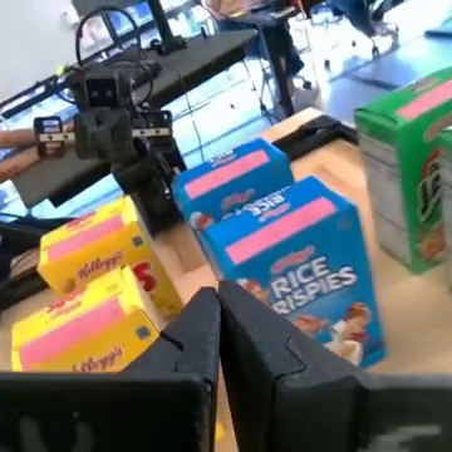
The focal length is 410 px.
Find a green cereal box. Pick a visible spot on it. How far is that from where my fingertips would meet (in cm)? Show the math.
Where the fingertips would meet: at (216, 296), depth ≈ 10.9 cm
Green cereal box: at (401, 121), depth ≈ 23.1 cm
Forward = object depth - fingertip depth = 23.1 - 10.9 = 12.2 cm
Right of the fingertips ≈ 11.8 cm
Down from the fingertips ≈ -7.9 cm
Distance = √(forward² + right² + down²) = √(12.2² + 11.8² + (-7.9)²) = 18.7 cm
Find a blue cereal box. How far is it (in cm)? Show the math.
Location: (244, 173)
Opposite edges: (178, 208), (283, 153)
Size in the image = √((283 - 178)² + (208 - 153)²) = 119 px
Actual size ≈ 7.3 cm
Depth = focal length × actual size / size in the image = 410 × 7.3 / 119 = 25.2 cm
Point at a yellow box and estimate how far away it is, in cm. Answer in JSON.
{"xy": [102, 242], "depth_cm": 26.8}
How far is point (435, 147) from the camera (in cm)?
24.0
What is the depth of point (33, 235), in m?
0.73
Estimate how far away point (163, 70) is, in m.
1.18
